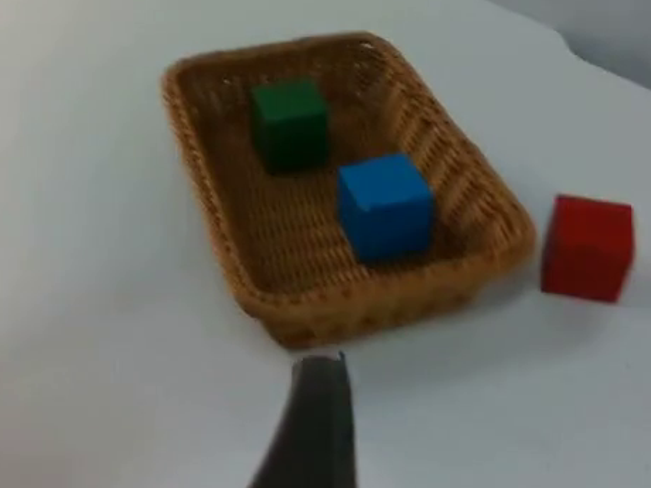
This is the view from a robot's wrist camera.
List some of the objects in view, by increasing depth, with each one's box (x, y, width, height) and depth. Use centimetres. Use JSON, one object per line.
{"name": "red cube", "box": [541, 195, 94, 108], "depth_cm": 54.6}
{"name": "blue cube", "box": [338, 153, 96, 110], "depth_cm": 55.7}
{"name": "brown wicker basket", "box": [163, 33, 372, 315], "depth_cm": 60.4}
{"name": "green cube", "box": [250, 79, 80, 95], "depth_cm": 64.3}

